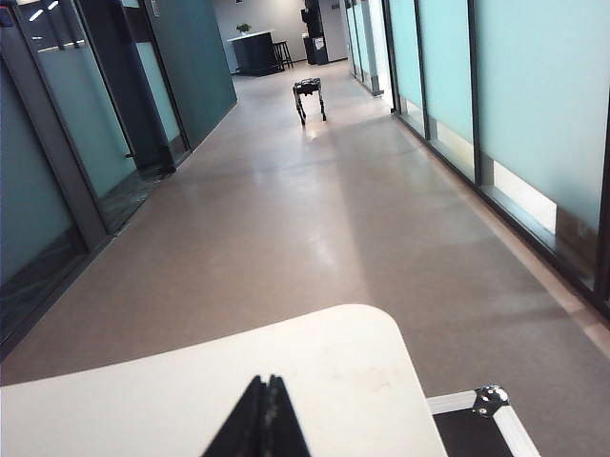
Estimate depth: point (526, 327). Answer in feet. 4.5
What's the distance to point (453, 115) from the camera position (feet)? 8.8
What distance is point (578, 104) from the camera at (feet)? 4.5
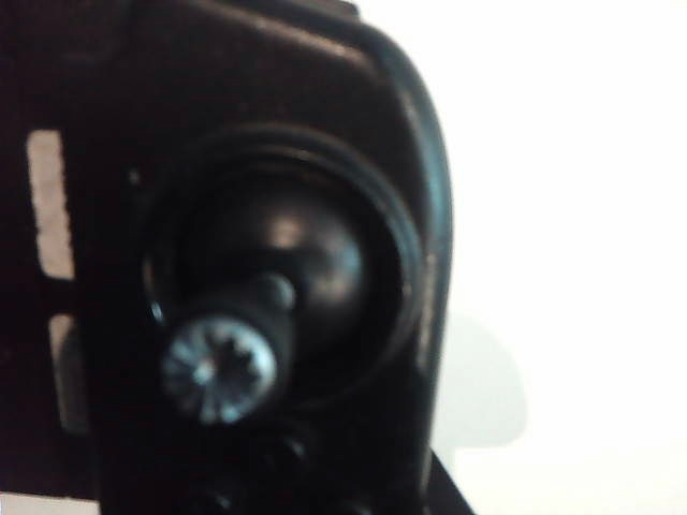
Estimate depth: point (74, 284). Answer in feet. 0.2
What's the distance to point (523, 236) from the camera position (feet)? 0.3
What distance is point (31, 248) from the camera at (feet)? 0.2
